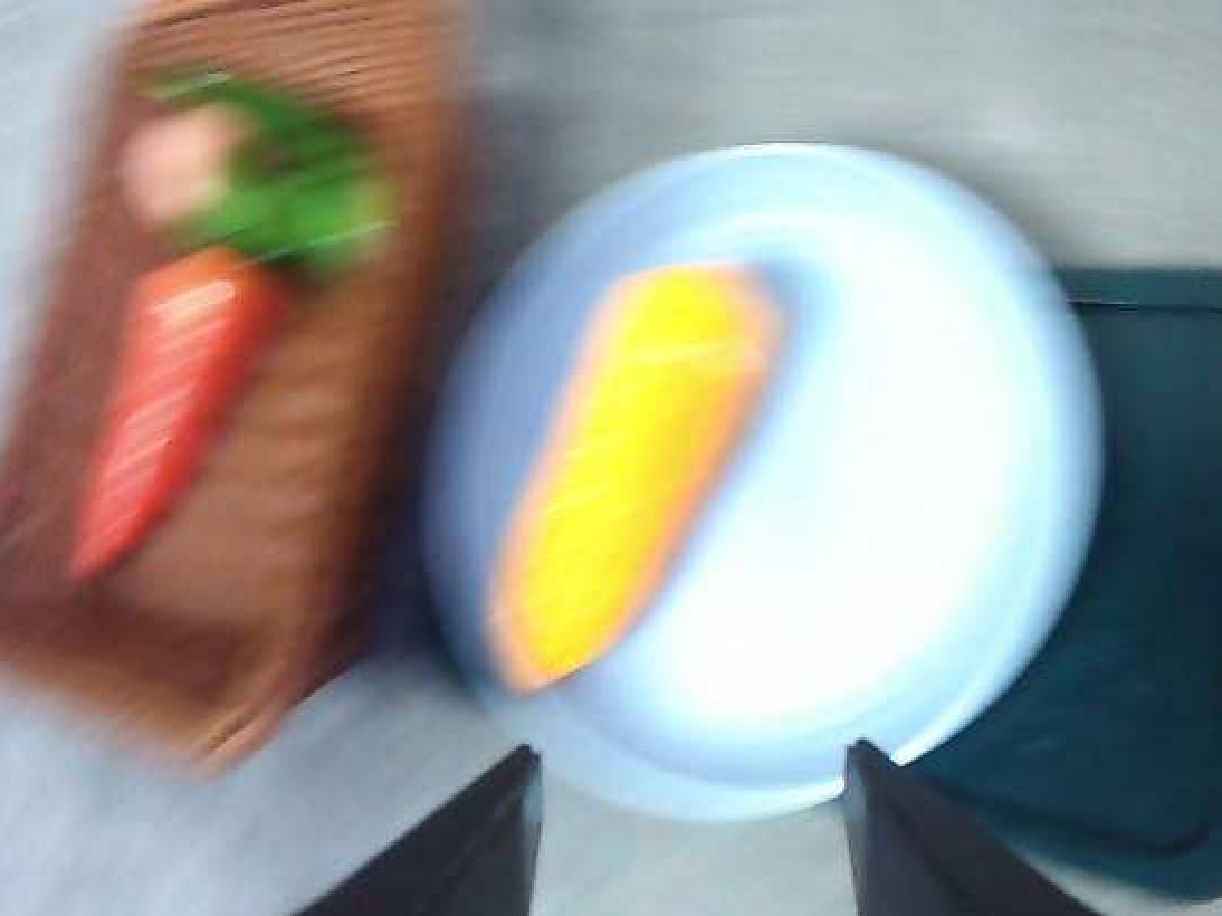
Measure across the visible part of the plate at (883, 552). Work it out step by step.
Real size: about 22.8 cm
Edge pixels: (442, 623), (1073, 326)
Size in pixels = sqrt((1073 - 442)^2 + (623 - 326)^2) = 697 px
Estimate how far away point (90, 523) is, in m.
0.41
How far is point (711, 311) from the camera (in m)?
0.28
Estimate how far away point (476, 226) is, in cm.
39.1
